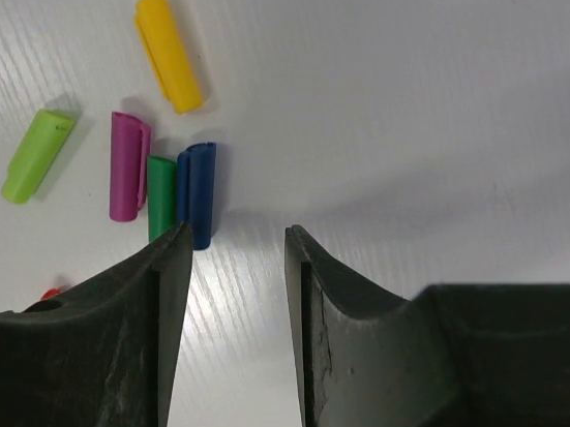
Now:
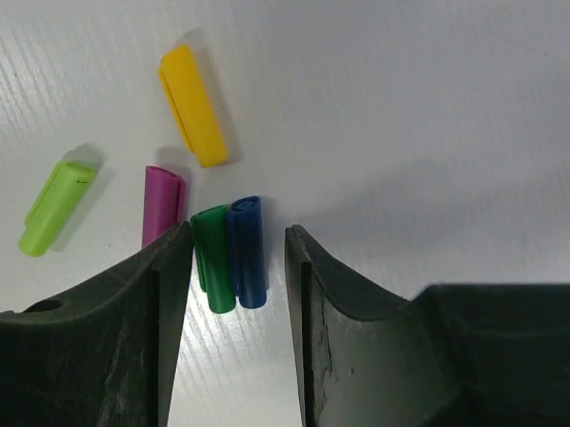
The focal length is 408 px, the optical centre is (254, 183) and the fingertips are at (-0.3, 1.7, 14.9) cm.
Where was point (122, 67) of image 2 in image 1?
[99, 15]
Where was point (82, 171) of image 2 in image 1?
[61, 117]
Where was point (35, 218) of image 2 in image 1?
[17, 166]
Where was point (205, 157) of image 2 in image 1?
[180, 105]
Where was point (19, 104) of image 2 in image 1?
[0, 54]
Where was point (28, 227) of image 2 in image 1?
[10, 175]
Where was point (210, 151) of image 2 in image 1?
[185, 99]
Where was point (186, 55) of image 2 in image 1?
[160, 2]
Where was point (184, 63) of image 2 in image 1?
[159, 10]
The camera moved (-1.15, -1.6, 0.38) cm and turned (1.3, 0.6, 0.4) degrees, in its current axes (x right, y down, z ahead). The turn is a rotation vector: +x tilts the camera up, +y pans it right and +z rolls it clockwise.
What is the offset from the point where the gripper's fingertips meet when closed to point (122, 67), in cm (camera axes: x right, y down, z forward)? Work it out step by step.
Same point in image 1: (99, 15)
Lens distortion: small
With the camera's turn undone = (99, 15) rotated by (-1.3, -0.6, -0.4) degrees = (94, 26)
Disparity in y = 26 − 67 = -41 px
Pixels from centre = 26 − 183 = -157 px
Depth = (focal length × move down − pixels from centre × move ahead) ÷ disparity = (408 × (-1.6) − (-157) × 0.38) ÷ (-41) = (-652.8 − (-59.66)) ÷ (-41) = -593.14 ÷ (-41) = 14.5 cm
Right of the camera = (x − centre x) × depth ÷ focal length = (122 − 254) × 14.5 ÷ 408 = -4.7 cm
Down from the camera = (y − centre y) × depth ÷ focal length = (67 − 183) × 14.5 ÷ 408 = -4.1 cm
Offset = (right, down, depth) − fingertips = (-4.7, -4.1, 14.5) − (-0.3, 1.7, 14.9) = (-4.4, -5.8, -0.4) cm
Would the fingertips close on that exact spot? no
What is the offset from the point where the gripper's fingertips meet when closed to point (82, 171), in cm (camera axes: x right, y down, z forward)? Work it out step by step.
Same point in image 1: (61, 117)
Lens distortion: small
With the camera's turn undone = (61, 117) rotated by (-1.3, -0.6, -0.4) degrees = (56, 128)
Disparity in y = 128 − 171 = -43 px
Pixels from centre = 128 − 183 = -55 px
Depth = (focal length × move down − pixels from centre × move ahead) ÷ disparity = (408 × (-1.6) − (-55) × 0.38) ÷ (-43) = (-652.8 − (-20.9)) ÷ (-43) = -631.9 ÷ (-43) = 14.7 cm
Right of the camera = (x − centre x) × depth ÷ focal length = (82 − 254) × 14.7 ÷ 408 = -6.2 cm
Down from the camera = (y − centre y) × depth ÷ focal length = (171 − 183) × 14.7 ÷ 408 = -0.4 cm
Offset = (right, down, depth) − fingertips = (-6.2, -0.4, 14.7) − (-0.3, 1.7, 14.9) = (-5.9, -2.1, -0.2) cm
Would the fingertips close on that exact spot? no
